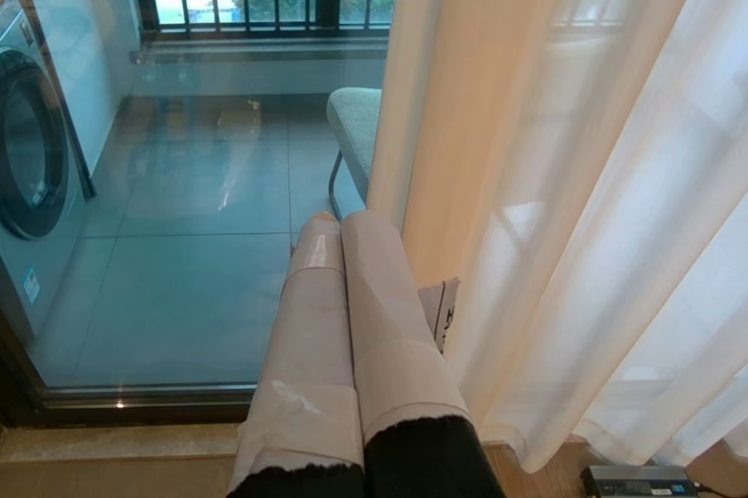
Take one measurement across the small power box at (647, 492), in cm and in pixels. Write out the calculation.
Physical span ≈ 23.4 cm
Edges: (585, 491), (697, 493)
Span in pixels = √((697 − 585)² + (493 − 491)²) = 112 px
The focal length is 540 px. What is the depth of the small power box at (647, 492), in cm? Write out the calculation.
Distance = focal length × physical span ÷ span in pixels = 540 × 23.4 ÷ 112 = 112.8 cm
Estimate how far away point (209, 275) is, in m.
1.010
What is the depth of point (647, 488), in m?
1.187
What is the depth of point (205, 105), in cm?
75.2
